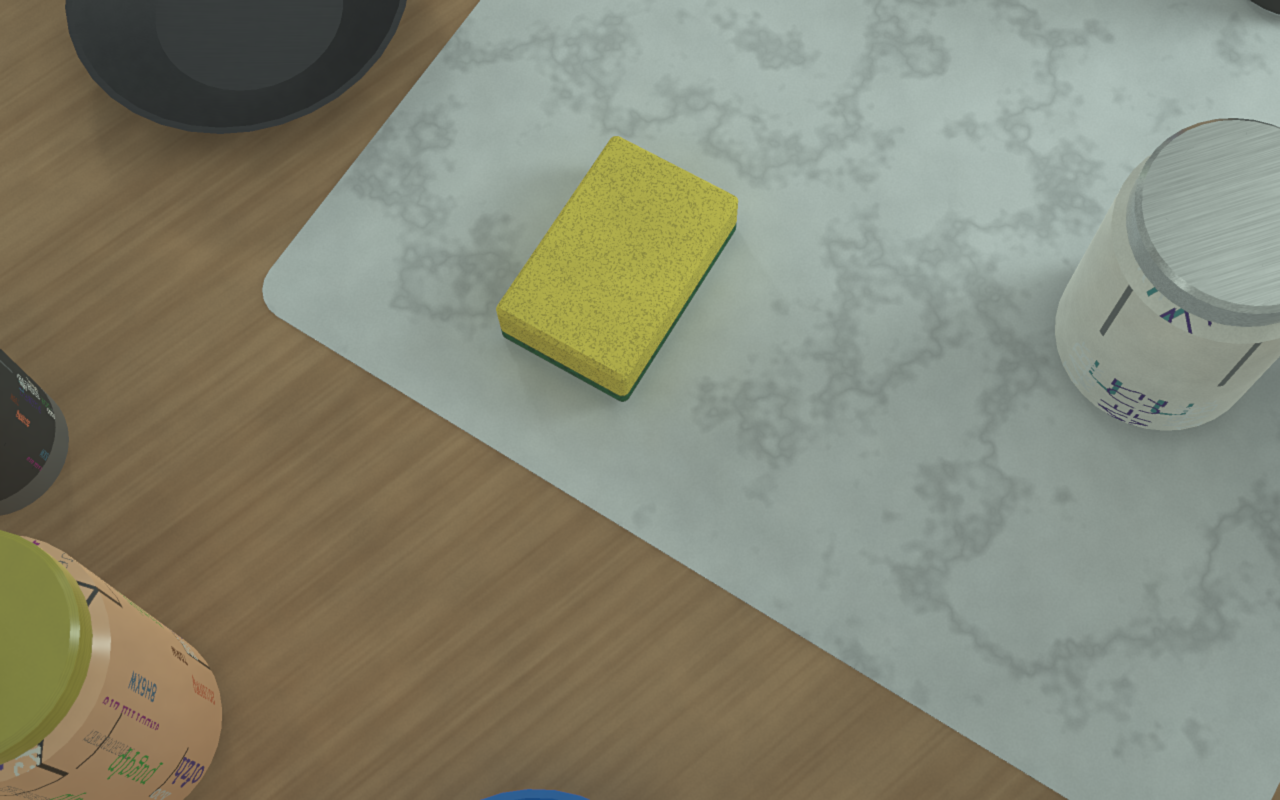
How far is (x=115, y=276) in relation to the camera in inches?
26.32

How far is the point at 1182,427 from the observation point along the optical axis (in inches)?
24.63

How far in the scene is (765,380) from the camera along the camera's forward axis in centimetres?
64.5

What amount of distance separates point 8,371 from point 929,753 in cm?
36.7

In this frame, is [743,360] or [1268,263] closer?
[1268,263]

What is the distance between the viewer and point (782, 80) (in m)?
0.694

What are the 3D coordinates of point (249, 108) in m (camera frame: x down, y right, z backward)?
(-0.124, -0.166, -0.681)

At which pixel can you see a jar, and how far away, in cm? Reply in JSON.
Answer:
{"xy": [1181, 281], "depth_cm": 53.2}

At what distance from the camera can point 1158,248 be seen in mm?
536

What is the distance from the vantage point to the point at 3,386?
0.580 meters

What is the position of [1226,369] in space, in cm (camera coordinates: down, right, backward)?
(-1.1, 20.8, -56.8)

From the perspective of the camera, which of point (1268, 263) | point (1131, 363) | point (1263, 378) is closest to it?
point (1268, 263)

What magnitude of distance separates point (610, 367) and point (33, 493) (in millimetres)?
232

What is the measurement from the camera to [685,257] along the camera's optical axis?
0.636 m

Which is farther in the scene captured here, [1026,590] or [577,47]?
[577,47]

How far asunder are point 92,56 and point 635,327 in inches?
10.42

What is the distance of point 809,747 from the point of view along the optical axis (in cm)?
59.5

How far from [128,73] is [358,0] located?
0.103m
